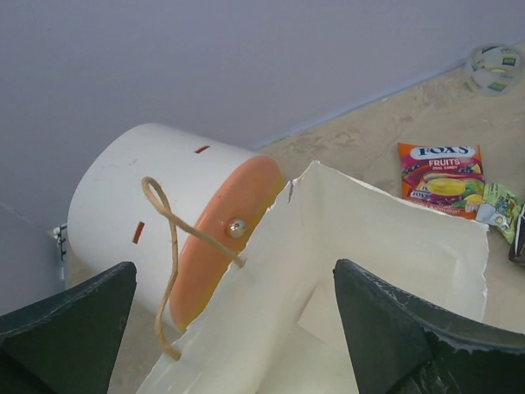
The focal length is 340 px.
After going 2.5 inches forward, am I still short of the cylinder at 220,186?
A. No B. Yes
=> B
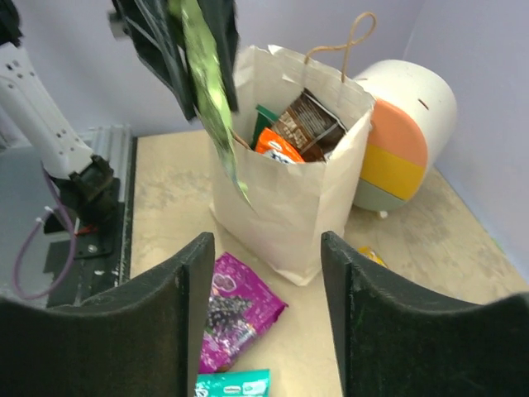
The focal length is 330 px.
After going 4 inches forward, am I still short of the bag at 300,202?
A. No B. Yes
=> B
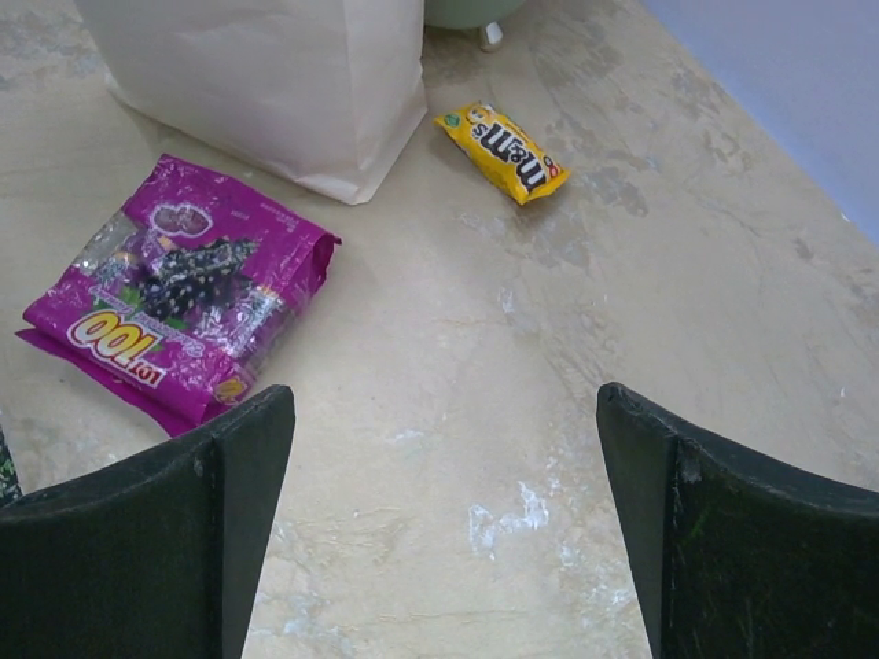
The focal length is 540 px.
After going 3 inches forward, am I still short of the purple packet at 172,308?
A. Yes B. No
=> A
